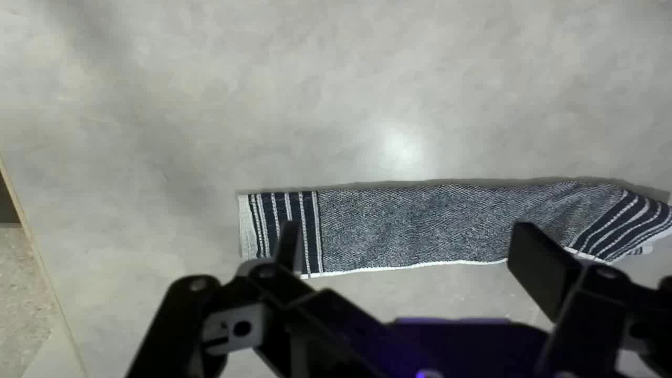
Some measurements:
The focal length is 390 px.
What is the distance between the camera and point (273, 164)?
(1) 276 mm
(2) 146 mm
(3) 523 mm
(3)
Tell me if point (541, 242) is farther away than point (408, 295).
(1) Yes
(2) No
(2)
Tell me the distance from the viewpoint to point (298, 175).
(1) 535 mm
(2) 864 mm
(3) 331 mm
(1)
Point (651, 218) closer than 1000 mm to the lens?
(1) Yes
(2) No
(1)
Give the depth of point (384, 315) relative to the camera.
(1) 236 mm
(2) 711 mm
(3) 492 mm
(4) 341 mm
(2)
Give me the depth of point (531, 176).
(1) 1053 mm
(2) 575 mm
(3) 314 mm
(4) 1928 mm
(2)
